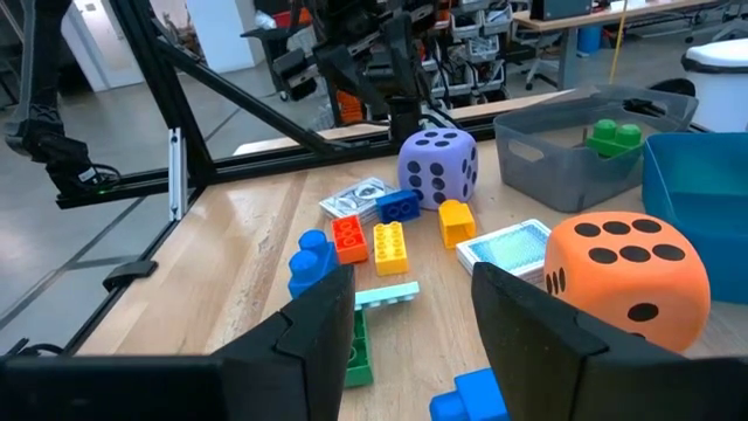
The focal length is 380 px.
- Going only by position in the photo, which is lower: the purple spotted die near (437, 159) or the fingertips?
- The fingertips are lower in the photo.
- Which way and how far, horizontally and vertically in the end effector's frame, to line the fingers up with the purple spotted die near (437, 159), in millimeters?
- In the gripper frame, pointing the fingers straight at the purple spotted die near (437, 159) calls for a shift of 58 millimeters to the right and 39 millimeters down.
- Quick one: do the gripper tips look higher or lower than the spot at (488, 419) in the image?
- The gripper tips are higher in the image.
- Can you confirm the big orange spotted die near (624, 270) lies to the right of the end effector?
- yes
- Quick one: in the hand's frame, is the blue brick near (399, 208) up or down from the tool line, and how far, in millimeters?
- The gripper's vertical error to the blue brick near (399, 208), expressed in its own frame, is 100 millimeters down.
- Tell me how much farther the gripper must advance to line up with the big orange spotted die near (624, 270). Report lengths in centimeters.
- Along the gripper's pointing direction, the big orange spotted die near (624, 270) lies ahead of the fingertips by 10.9 centimeters.
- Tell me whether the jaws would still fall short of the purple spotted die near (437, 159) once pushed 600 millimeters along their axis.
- no
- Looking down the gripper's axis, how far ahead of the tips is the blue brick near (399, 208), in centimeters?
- In the gripper's forward direction, the gap from the tips to the blue brick near (399, 208) measures 33.3 centimeters.
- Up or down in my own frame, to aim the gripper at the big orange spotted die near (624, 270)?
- To aim directly at the big orange spotted die near (624, 270), the end effector must shift, in its own frame, down.
